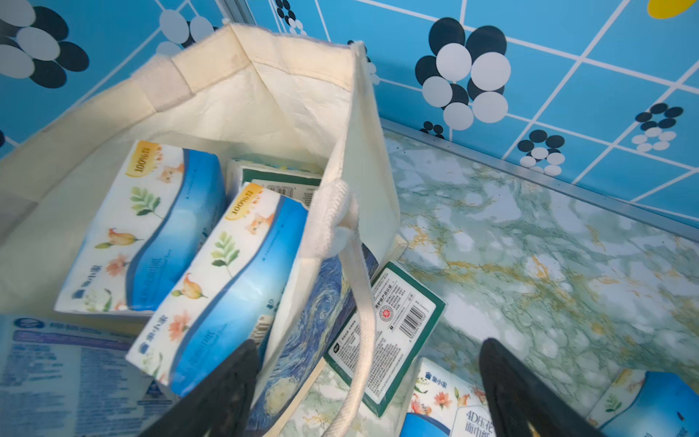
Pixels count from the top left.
pixel (x=114, y=187) distance from lens: 19.2 cm.
depth reading for pixel (x=392, y=315): 30.1 cm.
the green-and-white pack at (x=393, y=329) range from camera: 29.4 cm.
depth reading for pixel (x=340, y=218): 13.0 cm.
pixel (x=340, y=218) distance from pixel (x=399, y=78): 41.4 cm.
pixel (x=497, y=188) distance from lens: 42.4 cm.
pixel (x=463, y=182) depth (from camera): 43.5 cm.
